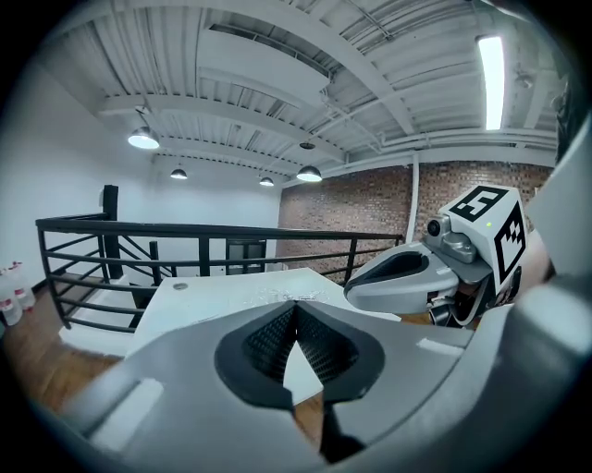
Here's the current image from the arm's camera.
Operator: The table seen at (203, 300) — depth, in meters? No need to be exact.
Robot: That's 0.42 m.
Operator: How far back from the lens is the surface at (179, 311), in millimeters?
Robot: The camera is 335 mm from the surface at (179, 311).
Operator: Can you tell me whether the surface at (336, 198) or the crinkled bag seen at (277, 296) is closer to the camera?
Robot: The crinkled bag seen at (277, 296) is closest.
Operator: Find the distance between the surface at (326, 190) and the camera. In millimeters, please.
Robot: Looks like 4234 mm.
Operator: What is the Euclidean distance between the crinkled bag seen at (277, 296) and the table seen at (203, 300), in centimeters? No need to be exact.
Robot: That's roughly 28 cm.
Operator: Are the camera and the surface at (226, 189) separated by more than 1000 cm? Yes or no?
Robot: no
